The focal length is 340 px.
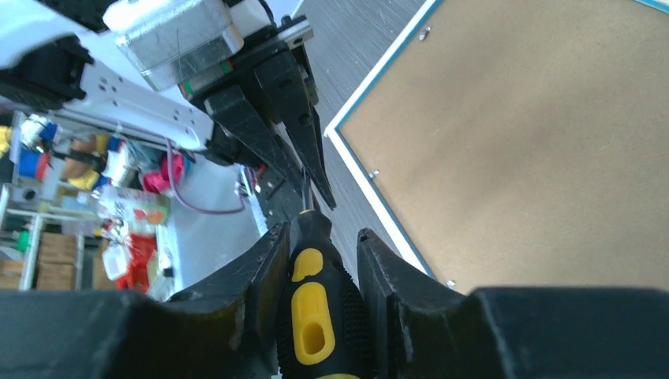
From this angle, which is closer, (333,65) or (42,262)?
(333,65)

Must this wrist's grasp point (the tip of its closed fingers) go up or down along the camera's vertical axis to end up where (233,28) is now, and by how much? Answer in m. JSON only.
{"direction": "up", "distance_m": 0.083}

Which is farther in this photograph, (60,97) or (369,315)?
(60,97)

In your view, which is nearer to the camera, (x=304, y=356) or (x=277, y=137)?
(x=304, y=356)

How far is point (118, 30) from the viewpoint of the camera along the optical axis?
11.9 centimetres

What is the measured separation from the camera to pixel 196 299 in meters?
0.072

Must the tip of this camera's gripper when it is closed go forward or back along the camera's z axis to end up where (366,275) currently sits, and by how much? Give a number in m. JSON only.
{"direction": "back", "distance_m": 0.033}

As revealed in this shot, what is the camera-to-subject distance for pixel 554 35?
1.119 feet

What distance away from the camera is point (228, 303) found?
0.068m

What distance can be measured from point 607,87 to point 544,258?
0.532 feet

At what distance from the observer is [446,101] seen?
1.360 feet

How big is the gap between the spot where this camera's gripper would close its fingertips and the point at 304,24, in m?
0.114

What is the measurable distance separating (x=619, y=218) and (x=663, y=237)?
2.9cm

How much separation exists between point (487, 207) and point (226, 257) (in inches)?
21.85

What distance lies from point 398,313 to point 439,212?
1.134 ft

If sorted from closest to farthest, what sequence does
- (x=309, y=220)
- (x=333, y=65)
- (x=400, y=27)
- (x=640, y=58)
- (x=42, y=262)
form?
(x=309, y=220), (x=640, y=58), (x=400, y=27), (x=333, y=65), (x=42, y=262)

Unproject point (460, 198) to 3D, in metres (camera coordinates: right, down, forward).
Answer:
(0.144, 0.005, 0.377)

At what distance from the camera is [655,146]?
0.886 feet

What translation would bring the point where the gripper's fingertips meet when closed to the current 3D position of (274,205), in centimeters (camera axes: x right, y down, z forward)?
(-10.3, 0.4, 49.2)

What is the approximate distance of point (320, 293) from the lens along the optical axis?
0.109m

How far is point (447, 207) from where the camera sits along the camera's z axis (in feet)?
1.264

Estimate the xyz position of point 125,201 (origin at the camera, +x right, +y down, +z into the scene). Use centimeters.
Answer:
(-56.0, 2.2, 92.6)

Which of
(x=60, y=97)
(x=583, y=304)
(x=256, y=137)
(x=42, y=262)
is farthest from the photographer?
(x=42, y=262)

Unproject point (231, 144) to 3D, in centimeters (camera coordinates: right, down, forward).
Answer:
(-17.7, -8.8, 61.1)

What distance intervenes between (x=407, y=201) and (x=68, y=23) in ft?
1.206

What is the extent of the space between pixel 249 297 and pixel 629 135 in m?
0.345

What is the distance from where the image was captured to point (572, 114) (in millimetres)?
315
